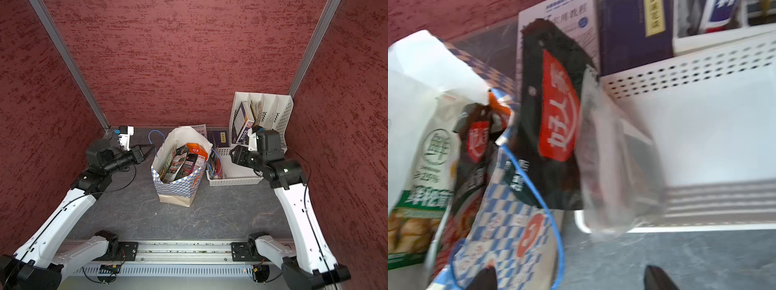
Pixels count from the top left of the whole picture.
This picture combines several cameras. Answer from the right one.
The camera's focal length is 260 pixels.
Left or right: where is the packet @ <552, 118> relative to the jaws?
[A] right
[B] left
=> B
Would the gripper still be short of the packet @ <552, 118> after advancing 7.6cm in the direction it points?
[A] No
[B] Yes
=> B
